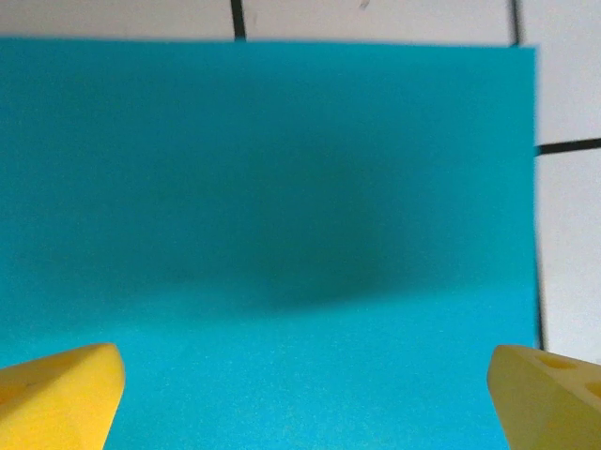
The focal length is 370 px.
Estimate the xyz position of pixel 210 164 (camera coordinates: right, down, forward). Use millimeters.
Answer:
(-30, -21, 125)

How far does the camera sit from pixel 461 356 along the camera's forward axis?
0.456ft

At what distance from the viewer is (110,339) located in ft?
0.410

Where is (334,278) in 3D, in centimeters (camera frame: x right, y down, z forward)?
(1.3, 1.8, 13.2)

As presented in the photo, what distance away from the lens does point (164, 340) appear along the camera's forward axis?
127 millimetres

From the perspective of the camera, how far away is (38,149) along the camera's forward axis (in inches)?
4.69

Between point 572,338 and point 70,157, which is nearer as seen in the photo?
point 70,157

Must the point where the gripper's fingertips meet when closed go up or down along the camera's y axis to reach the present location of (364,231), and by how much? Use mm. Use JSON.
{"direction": "up", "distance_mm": 33}

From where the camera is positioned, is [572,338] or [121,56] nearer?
[121,56]

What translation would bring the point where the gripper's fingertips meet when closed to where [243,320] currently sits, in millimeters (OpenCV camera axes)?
(-21, -2, 36)

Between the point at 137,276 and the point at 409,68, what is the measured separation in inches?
4.66

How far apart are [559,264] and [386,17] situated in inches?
4.43

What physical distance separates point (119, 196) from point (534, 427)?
0.424 ft

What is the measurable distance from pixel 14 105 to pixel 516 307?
189mm

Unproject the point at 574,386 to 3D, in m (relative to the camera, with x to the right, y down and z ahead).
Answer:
(0.051, 0.030, 0.069)

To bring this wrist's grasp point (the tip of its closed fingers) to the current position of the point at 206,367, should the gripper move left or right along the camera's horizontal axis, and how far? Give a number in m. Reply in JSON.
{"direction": "left", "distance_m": 0.034}

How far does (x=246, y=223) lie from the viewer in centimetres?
12.7

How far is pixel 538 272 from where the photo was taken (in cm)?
14.2

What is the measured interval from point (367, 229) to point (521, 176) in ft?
0.203

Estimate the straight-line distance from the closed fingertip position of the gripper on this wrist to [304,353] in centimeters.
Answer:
4.0

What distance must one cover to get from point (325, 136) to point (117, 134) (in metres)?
0.069

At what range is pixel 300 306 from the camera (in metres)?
0.131

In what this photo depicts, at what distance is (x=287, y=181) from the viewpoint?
0.420 feet

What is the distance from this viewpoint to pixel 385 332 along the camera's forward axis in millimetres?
135
